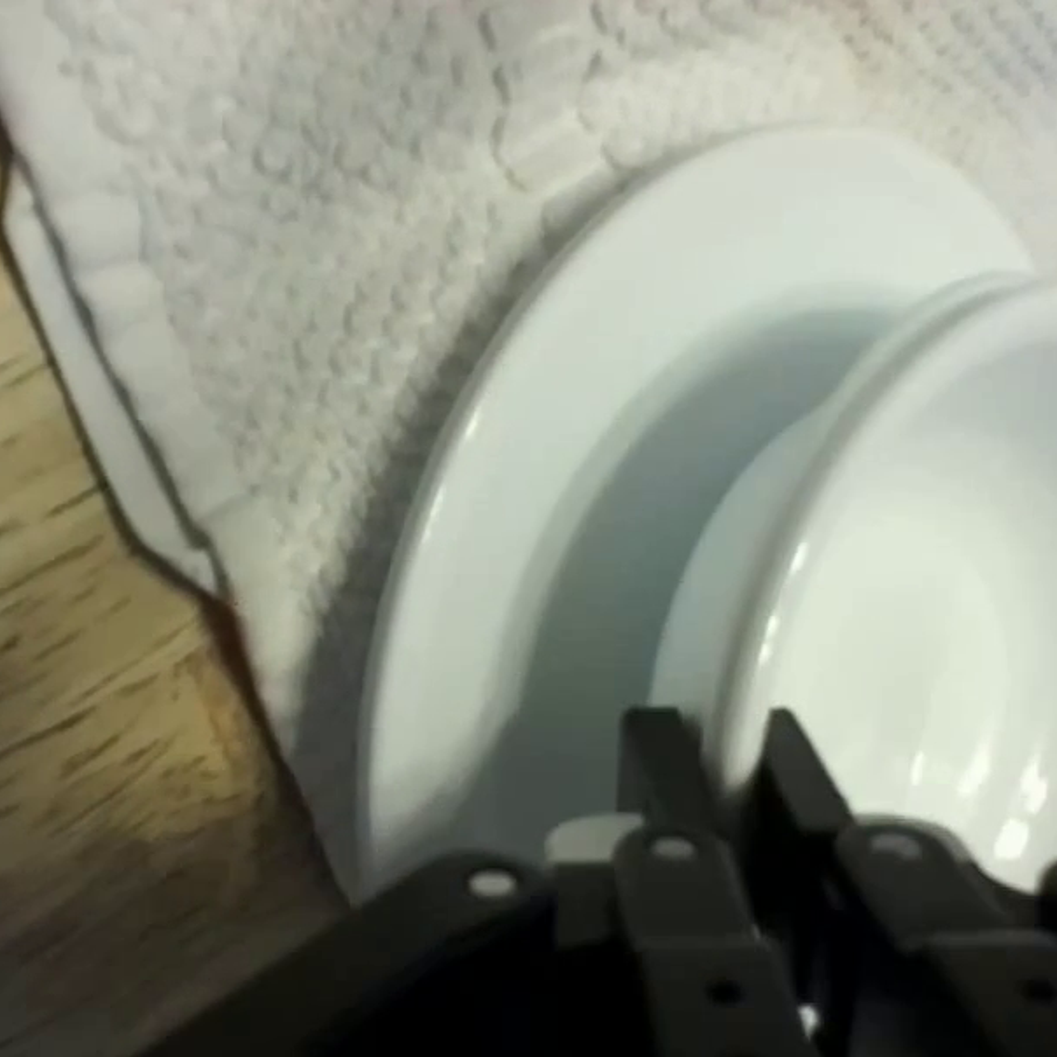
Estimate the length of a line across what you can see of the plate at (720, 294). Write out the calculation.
Real span: about 13.3 cm
Opposite edges: (329, 862), (890, 134)
Span in the image = sqrt((890 - 329)^2 + (862 - 134)^2) = 919 px
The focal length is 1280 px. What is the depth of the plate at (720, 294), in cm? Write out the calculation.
Depth = focal length * real span / span in the image = 1280 * 13.3 / 919 = 18.5 cm
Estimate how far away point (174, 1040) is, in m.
0.099
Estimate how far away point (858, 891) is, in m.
0.120
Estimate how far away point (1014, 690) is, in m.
0.228
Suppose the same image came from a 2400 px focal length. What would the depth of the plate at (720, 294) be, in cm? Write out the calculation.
Depth = focal length * real span / span in the image = 2400 * 13.3 / 919 = 34.7 cm
